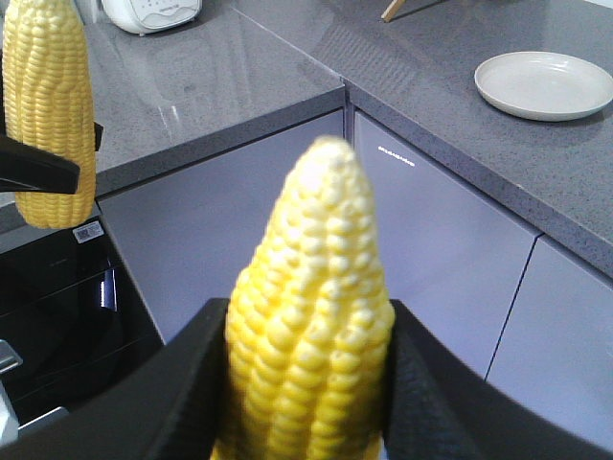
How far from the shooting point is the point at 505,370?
0.789m

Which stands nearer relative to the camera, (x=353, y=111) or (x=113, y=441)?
(x=113, y=441)

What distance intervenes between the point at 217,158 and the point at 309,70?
0.262 m

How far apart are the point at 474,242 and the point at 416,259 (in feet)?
0.572

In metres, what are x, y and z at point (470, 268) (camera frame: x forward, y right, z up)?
(0.767, 0.260, -0.086)

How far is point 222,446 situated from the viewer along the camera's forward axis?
0.310 ft

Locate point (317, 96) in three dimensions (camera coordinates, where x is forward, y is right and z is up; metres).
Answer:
(0.847, 0.015, 0.213)

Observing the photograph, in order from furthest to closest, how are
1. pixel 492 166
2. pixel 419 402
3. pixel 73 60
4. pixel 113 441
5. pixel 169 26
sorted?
pixel 169 26, pixel 492 166, pixel 73 60, pixel 419 402, pixel 113 441

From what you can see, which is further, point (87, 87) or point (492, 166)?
point (492, 166)

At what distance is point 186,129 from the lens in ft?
2.578

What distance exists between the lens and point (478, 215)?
27.66 inches

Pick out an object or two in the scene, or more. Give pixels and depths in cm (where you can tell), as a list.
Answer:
- beige plate (546, 85): 79.2 cm
- white appliance (154, 12)

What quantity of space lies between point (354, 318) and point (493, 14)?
1122 millimetres

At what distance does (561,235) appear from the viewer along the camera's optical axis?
1.916ft

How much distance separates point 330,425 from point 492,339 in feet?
2.547

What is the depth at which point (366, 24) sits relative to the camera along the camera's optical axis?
41.48 inches

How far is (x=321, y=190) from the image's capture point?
0.087 meters

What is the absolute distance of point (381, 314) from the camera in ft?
0.314
